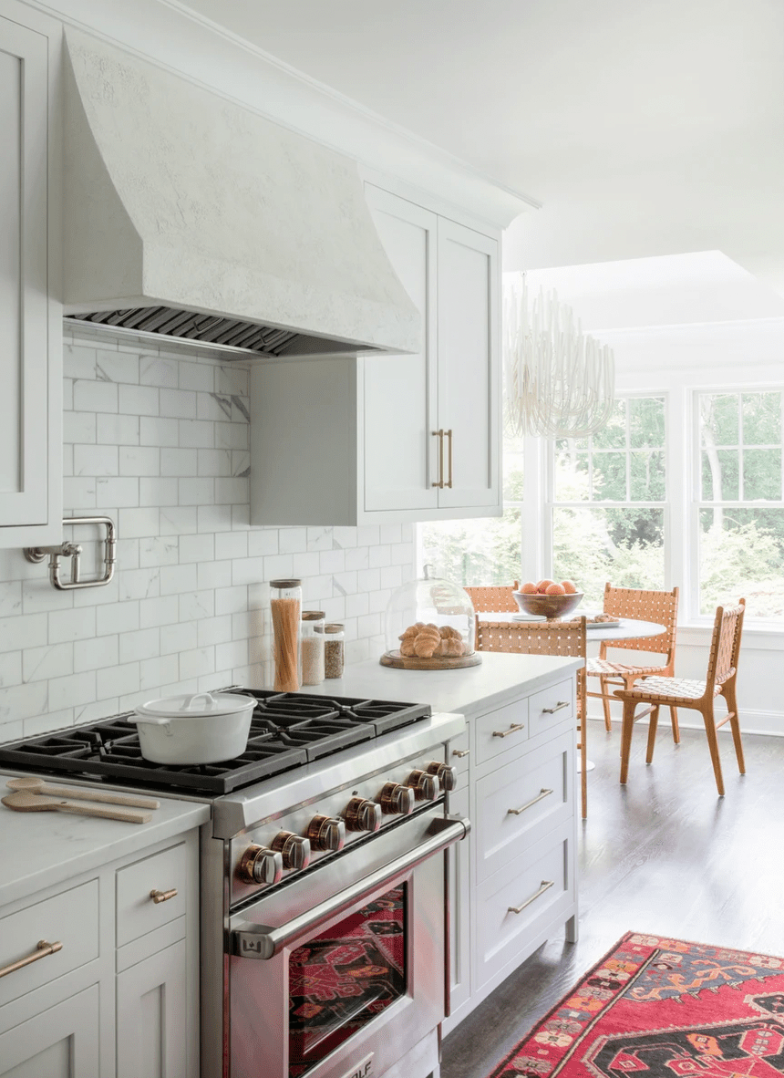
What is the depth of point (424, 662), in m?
3.324
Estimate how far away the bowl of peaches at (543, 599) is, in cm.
553.1
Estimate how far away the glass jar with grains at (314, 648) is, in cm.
303.9
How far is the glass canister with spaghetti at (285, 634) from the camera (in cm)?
291.4
